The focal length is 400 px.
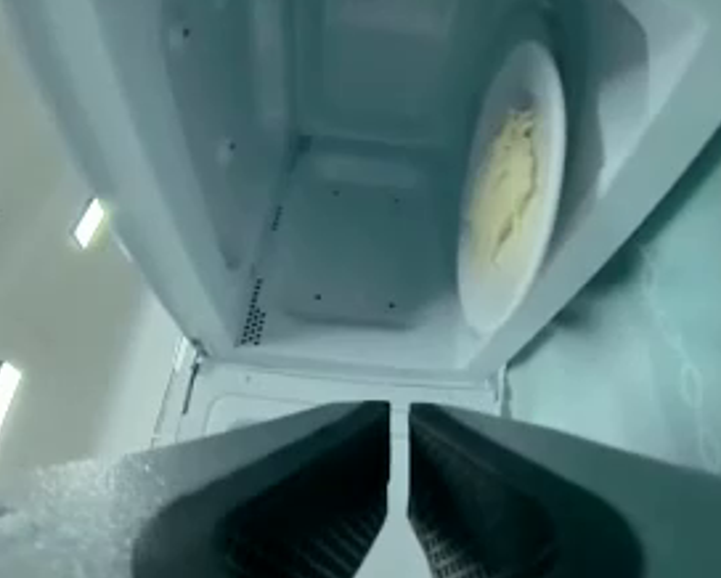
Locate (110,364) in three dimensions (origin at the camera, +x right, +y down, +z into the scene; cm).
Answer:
(-215.8, 71.4, 328.5)

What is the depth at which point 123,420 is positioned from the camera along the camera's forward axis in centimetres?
307.0

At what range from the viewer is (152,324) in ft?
11.551

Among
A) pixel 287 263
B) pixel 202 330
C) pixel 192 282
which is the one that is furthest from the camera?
pixel 287 263

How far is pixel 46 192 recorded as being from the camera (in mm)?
2862

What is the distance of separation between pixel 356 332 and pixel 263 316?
0.246 ft

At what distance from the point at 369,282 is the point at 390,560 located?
22.0 cm

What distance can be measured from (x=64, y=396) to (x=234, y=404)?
3.739 meters

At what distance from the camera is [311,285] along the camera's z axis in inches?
13.62

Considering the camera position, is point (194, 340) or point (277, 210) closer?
point (194, 340)

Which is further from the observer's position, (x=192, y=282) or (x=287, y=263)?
(x=287, y=263)

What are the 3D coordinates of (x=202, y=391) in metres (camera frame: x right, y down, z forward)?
(-0.118, 0.079, 0.300)

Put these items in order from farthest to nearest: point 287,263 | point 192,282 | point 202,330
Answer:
point 287,263
point 202,330
point 192,282

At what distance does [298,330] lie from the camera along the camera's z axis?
0.322 m

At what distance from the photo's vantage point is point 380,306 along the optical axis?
0.342 m

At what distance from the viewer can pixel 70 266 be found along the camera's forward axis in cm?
330.8

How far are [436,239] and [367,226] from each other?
6.8cm

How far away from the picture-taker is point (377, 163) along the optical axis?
0.423 m

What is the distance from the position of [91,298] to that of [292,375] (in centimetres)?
408.0

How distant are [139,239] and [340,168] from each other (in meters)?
0.272

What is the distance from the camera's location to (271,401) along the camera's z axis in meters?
0.301

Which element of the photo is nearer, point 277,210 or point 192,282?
point 192,282

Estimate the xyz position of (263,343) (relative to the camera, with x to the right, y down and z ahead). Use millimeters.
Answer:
(-74, 43, 312)
